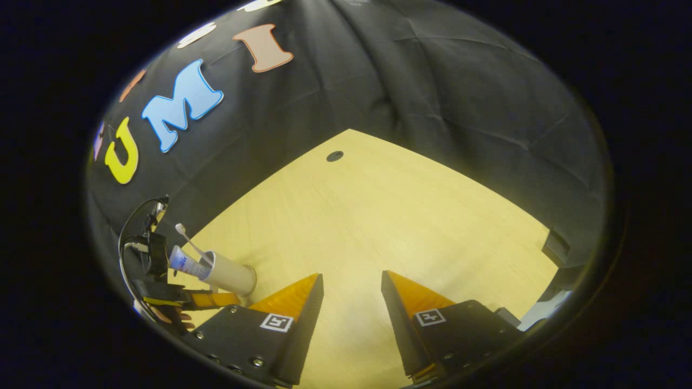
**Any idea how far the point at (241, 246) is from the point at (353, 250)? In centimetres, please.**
31.2

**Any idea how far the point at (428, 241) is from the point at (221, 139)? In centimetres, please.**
69.9

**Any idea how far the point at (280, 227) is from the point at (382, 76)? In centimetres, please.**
67.9

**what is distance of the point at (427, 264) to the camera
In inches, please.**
8.4

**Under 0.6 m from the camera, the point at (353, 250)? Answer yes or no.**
Yes

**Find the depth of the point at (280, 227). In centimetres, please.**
38.5

